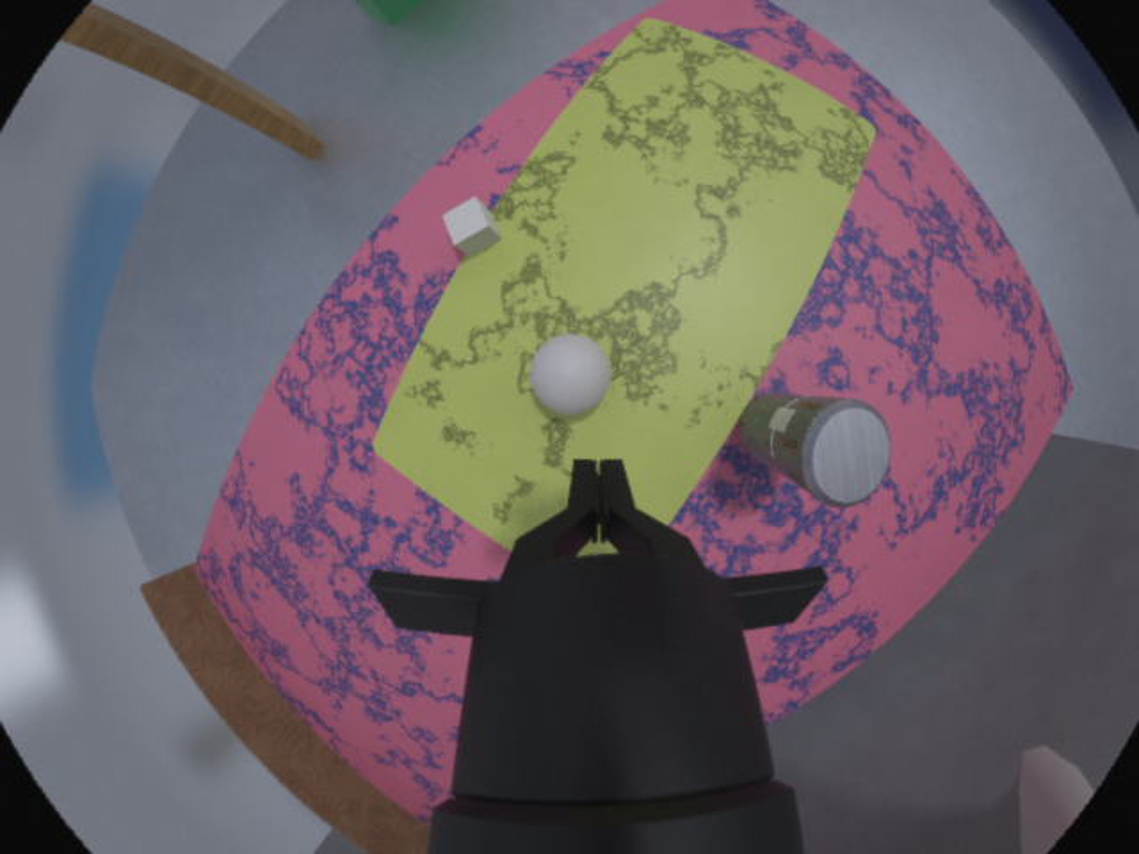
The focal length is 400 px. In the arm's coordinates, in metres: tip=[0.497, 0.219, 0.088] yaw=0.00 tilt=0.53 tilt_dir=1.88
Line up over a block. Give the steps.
Block: pixel (472, 226)
Where the gripper would land: (621, 427)
Error right in the image ~ -0.114 m
Error up in the image ~ 0.156 m
Image right, in the arm's axes = (cos(yaw), sin(yaw)) = (cos(0.00), sin(0.00)) = (1.000, 0.000)
Image up, in the arm's axes = (-sin(yaw), cos(yaw)) = (0.000, 1.000)
Move = error right * image right + error up * image up = -0.114 * (1.000, 0.000) + 0.156 * (0.000, 1.000) = (-0.114, 0.156) m
Target = tip + move = (0.497, 0.219) + (-0.114, 0.156) = (0.383, 0.375) m
Distance to move = sqrt((-0.114)**2 + 0.156**2) = 0.193 m
Lined up to begin with (within 0.02 m)? 0.193 >= 0.02, so no
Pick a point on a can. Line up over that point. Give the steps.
Can: pixel (819, 443)
Where the gripper would land: (621, 427)
Error right in the image ~ 0.099 m
Error up in the image ~ 0.009 m, after correcting for the viewing angle (in raw pixels, the point is below the landing spot)
Image right, in the arm's axes = (cos(yaw), sin(yaw)) = (cos(0.00), sin(0.00)) = (1.000, 0.000)
Image up, in the arm's axes = (-sin(yaw), cos(yaw)) = (0.000, 1.000)
Move = error right * image right + error up * image up = 0.099 * (1.000, 0.000) + 0.009 * (0.000, 1.000) = (0.099, 0.009) m
Target = tip + move = (0.497, 0.219) + (0.099, 0.009) = (0.596, 0.228) m
Distance to move = sqrt(0.099**2 + 0.009**2) = 0.099 m
Lined up to begin with (within 0.02 m)? 0.099 >= 0.02, so no
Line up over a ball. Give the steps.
Ball: pixel (570, 374)
Where the gripper would land: (621, 427)
Error right in the image ~ -0.030 m
Error up in the image ~ 0.038 m
Image right, in the arm's axes = (cos(yaw), sin(yaw)) = (cos(0.00), sin(0.00)) = (1.000, 0.000)
Image up, in the arm's axes = (-sin(yaw), cos(yaw)) = (0.000, 1.000)
Move = error right * image right + error up * image up = -0.030 * (1.000, 0.000) + 0.038 * (0.000, 1.000) = (-0.030, 0.038) m
Target = tip + move = (0.497, 0.219) + (-0.030, 0.038) = (0.467, 0.257) m
Distance to move = sqrt((-0.030)**2 + 0.038**2) = 0.048 m
Lined up to begin with (within 0.02 m)? 0.048 >= 0.02, so no
